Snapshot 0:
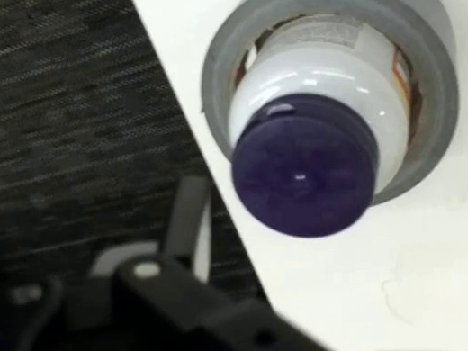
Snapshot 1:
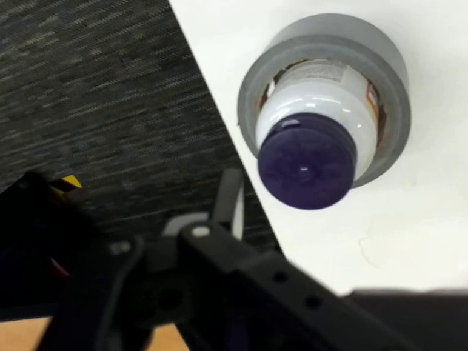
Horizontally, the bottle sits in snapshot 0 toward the right.
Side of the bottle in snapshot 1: right.
